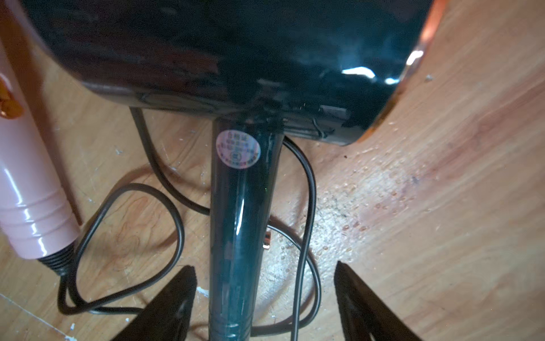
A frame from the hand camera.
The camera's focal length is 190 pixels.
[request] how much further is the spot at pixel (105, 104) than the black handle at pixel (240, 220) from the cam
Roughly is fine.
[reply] Approx. 4 cm
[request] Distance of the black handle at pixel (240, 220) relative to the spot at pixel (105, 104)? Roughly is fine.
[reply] Approx. 13 cm
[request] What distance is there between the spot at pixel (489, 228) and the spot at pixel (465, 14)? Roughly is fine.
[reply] Approx. 13 cm
